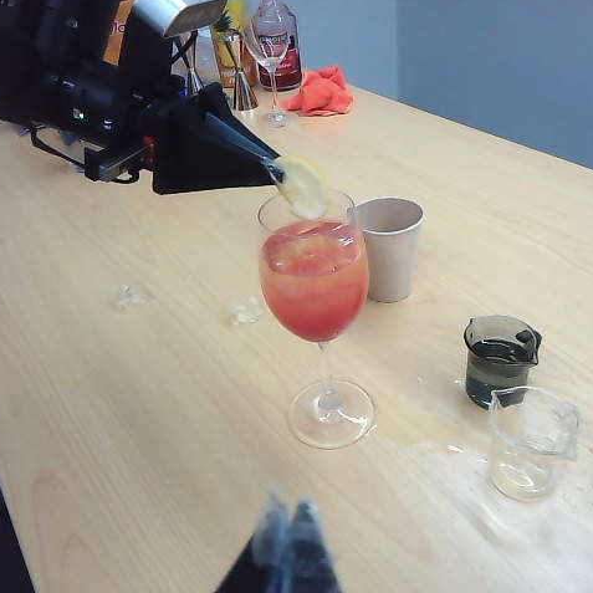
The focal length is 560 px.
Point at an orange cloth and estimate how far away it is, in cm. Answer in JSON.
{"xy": [322, 96], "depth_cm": 104.9}
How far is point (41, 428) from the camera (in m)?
0.50
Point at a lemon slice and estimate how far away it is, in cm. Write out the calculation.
Location: (303, 188)
Edges: (288, 156), (318, 217)
Apparent size = √((318 − 288)² + (217 − 156)²) = 68 px
Physical size ≈ 4.6 cm
Depth = focal length × physical size / apparent size = 560 × 4.6 / 68 = 37.9 cm
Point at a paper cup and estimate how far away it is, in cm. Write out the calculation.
Location: (389, 220)
Edges: (387, 198), (402, 297)
Apparent size = √((402 − 387)² + (297 − 198)²) = 100 px
Physical size ≈ 10.7 cm
Depth = focal length × physical size / apparent size = 560 × 10.7 / 100 = 59.9 cm
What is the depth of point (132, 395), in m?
0.53
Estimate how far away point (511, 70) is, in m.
1.71
